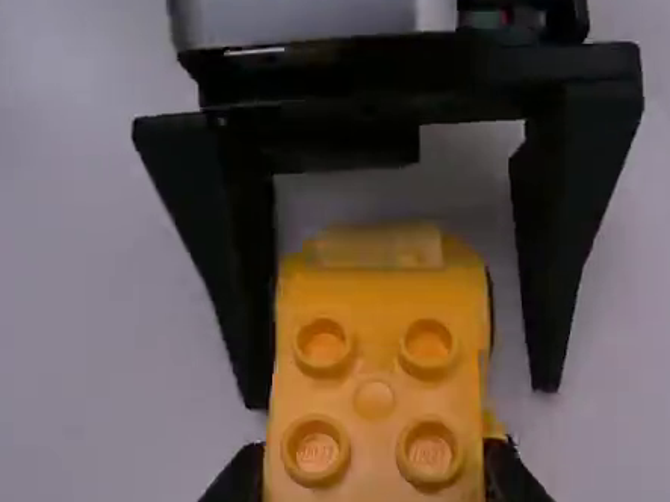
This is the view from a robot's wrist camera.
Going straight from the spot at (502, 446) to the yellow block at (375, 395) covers 2 cm.
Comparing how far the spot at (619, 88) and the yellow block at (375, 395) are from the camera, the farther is the spot at (619, 88).
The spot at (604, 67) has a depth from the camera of 13 cm.
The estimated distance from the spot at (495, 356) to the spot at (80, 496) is 12 cm.
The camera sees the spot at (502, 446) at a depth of 9 cm.
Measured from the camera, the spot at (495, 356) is 17 cm away.
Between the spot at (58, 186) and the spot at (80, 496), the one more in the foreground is the spot at (80, 496).
